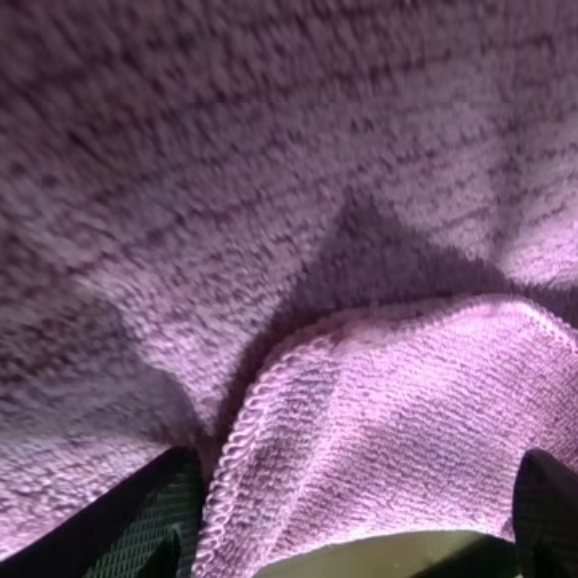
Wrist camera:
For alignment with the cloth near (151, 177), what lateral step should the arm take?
24 millimetres to the left
